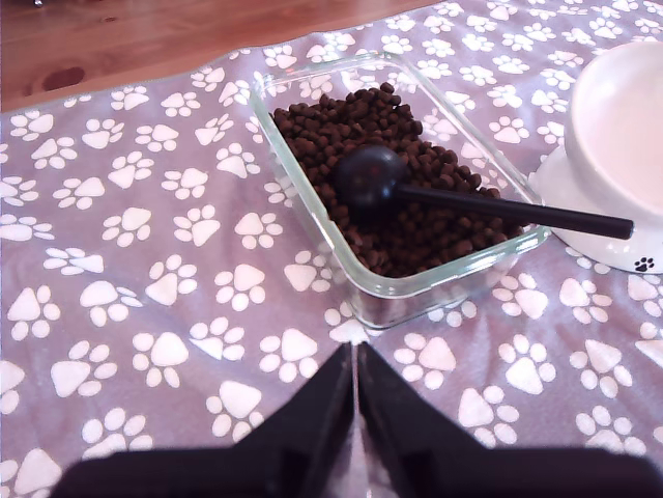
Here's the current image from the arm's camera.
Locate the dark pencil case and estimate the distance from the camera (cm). dark pencil case not found
Depth of the kibble at x=414, y=233 from the viewer in cm? Leave out the unit. 26.9
Locate the spoon with one point. x=445, y=198
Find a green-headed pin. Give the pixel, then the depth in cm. no green-headed pin visible
Checking: how far is the cloth at x=156, y=312 from the point at x=646, y=337 in cm? Leave out the unit. 28.5
Is there a bowl in view? yes
